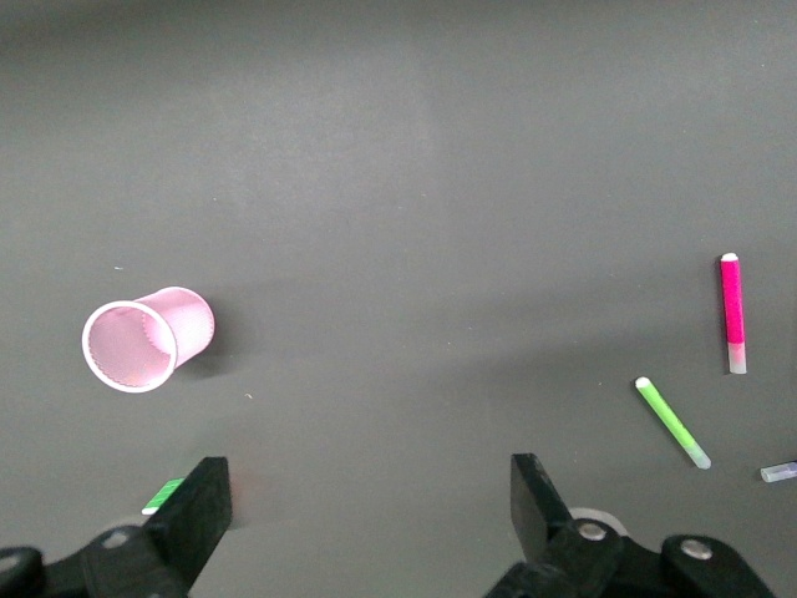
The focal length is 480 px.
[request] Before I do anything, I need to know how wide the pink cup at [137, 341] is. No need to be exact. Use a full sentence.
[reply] A gripper closing on the pink cup at [137, 341] needs an opening of about 8 centimeters.
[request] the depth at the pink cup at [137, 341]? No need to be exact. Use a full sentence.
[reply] Measured from the camera, the pink cup at [137, 341] is 50 centimeters away.
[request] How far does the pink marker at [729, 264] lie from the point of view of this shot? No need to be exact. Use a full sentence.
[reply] Measured from the camera, the pink marker at [729, 264] is 50 centimeters away.
